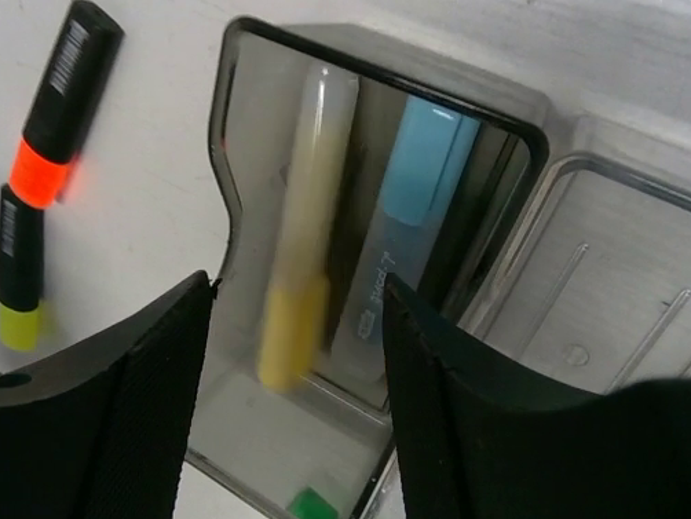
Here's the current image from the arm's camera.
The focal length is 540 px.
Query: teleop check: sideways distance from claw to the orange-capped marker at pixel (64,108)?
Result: 10.7 cm left
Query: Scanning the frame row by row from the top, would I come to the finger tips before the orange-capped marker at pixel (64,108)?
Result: no
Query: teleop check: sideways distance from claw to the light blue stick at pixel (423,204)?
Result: 3.9 cm right
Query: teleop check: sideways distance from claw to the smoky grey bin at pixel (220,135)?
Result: 2.0 cm left
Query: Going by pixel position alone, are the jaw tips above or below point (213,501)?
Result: above
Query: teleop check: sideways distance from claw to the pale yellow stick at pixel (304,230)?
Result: 0.1 cm right
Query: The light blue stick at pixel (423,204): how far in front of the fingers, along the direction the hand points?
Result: 3.2 cm
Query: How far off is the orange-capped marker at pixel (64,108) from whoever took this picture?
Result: 23.6 cm
